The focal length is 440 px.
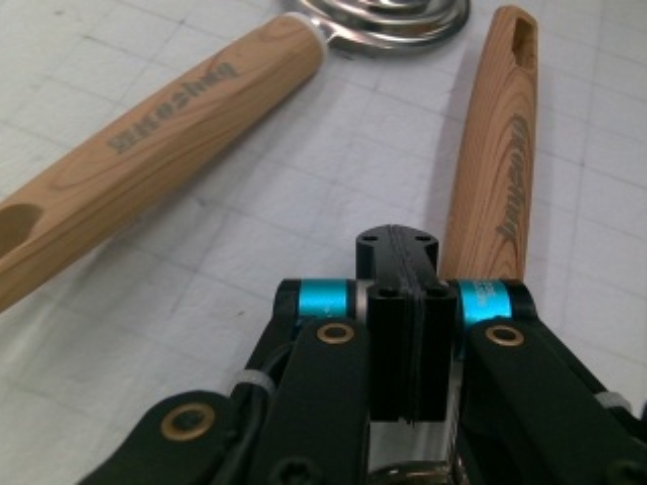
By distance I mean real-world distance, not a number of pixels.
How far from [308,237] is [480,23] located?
0.113 meters

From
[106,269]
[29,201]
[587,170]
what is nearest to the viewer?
[29,201]

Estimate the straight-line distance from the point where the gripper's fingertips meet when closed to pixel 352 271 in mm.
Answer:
10

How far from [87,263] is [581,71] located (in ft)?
0.575

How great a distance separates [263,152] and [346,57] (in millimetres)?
49

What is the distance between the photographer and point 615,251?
4.93 inches

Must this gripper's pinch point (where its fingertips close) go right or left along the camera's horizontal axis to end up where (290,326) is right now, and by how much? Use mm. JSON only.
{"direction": "left", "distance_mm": 22}

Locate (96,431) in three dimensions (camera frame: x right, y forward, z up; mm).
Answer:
(-50, 100, -42)

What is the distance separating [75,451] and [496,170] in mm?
118

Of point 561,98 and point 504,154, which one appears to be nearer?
point 504,154

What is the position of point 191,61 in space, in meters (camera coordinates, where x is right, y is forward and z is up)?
(-0.043, 0.147, 0.060)

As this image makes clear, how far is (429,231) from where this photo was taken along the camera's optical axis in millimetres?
125

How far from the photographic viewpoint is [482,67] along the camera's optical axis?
134 mm

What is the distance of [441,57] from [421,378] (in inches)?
5.01

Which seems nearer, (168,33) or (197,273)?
(197,273)

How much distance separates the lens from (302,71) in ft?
0.434

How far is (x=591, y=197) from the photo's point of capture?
133 millimetres

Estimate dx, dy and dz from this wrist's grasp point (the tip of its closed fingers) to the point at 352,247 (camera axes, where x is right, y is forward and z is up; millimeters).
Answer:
(-8, 9, 6)

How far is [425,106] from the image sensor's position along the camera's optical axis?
14.5 cm

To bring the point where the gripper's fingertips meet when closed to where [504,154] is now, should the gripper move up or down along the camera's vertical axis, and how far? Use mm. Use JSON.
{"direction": "up", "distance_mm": 31}

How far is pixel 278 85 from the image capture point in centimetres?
12.7

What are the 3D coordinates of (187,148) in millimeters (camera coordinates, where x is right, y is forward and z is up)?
(-33, 110, 23)

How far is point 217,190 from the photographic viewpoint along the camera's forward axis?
12.7 centimetres

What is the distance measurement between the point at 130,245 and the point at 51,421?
0.144 ft

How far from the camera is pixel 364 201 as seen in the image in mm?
128

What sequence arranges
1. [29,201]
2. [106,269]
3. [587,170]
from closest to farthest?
1. [29,201]
2. [106,269]
3. [587,170]

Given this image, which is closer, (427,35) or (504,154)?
(504,154)
